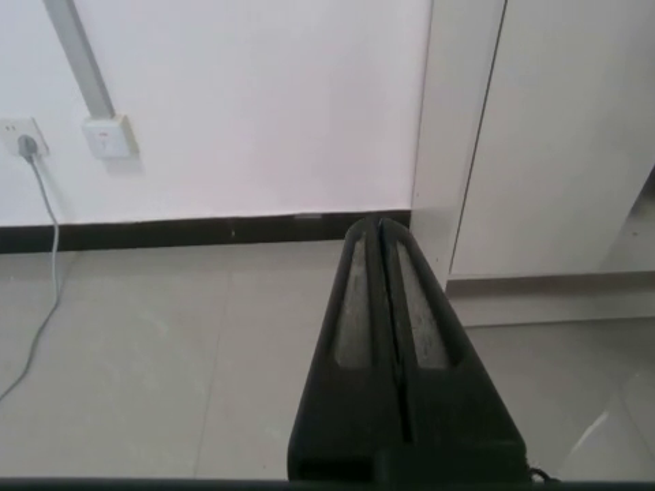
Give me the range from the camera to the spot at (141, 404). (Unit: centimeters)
73.7 cm
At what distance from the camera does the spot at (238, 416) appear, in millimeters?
717 mm
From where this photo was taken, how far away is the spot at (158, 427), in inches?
27.9 in
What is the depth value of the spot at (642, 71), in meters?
0.525 m
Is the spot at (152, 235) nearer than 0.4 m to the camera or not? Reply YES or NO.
NO
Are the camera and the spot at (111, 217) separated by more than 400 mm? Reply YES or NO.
YES
